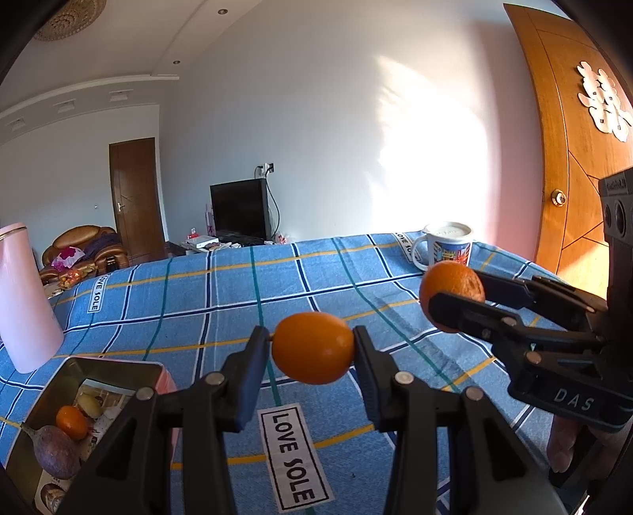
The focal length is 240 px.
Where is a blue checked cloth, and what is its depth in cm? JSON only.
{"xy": [185, 311], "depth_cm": 32.9}
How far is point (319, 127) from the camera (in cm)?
127.9
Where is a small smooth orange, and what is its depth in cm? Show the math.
Pixel: (313, 346)
Endpoints: (271, 348), (353, 348)
Span in the image = 353 - 271 = 82 px
Physical span ≈ 3.6 cm
Depth = focal length × physical span / span in the image = 240 × 3.6 / 82 = 10.5 cm
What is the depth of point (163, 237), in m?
3.85
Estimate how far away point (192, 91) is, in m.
2.13
